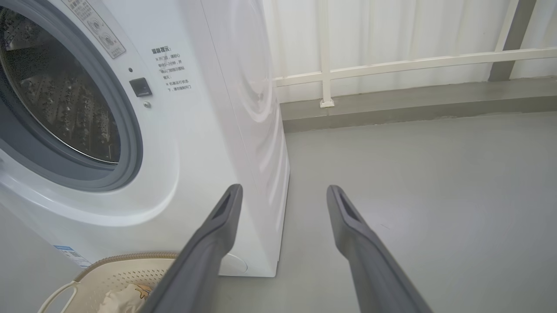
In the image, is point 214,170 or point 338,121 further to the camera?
point 338,121

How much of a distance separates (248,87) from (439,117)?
1.005 m

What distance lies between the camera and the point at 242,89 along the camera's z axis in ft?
1.154

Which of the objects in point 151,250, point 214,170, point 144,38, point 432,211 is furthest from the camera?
point 432,211

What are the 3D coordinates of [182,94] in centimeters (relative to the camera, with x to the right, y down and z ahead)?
(-11.2, -9.3, 25.1)

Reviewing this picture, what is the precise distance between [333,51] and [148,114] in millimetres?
1037

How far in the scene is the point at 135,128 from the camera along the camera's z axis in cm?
31.0

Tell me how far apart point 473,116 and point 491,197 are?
558 millimetres

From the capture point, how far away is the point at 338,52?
105.8 cm

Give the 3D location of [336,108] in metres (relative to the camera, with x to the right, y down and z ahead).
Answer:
(0.305, -0.344, 1.117)

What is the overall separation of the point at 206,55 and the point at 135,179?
0.263 meters

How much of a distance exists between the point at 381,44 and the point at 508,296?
1.060 metres

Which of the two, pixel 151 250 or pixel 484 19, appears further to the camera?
pixel 484 19

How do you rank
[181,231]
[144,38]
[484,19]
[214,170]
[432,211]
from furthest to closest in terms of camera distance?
[484,19] → [432,211] → [181,231] → [214,170] → [144,38]

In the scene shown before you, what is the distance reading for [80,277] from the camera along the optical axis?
446mm

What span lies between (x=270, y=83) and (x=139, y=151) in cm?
37.2

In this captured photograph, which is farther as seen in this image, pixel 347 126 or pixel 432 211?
pixel 347 126

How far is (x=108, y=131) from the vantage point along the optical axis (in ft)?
2.058

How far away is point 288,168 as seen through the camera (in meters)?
0.810

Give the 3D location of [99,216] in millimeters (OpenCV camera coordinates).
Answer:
(-381, 92, 448)

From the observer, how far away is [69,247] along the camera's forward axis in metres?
0.534

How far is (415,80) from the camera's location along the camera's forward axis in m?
1.136

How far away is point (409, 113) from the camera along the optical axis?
3.245 ft
